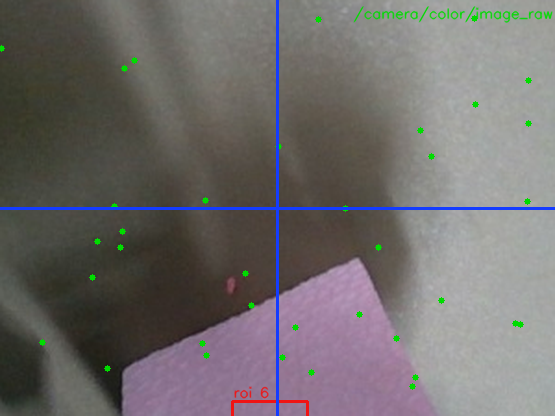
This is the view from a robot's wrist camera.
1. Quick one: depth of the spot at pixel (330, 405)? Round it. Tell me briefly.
Estimated at 13cm.
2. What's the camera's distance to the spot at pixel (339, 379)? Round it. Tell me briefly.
Its depth is about 13cm.
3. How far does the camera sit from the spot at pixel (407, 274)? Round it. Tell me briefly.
It's 16cm away.
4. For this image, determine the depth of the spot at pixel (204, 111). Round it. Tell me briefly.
About 14cm.
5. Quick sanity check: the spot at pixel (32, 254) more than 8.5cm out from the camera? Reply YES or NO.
YES
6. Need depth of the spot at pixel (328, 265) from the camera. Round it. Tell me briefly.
That's 16cm.
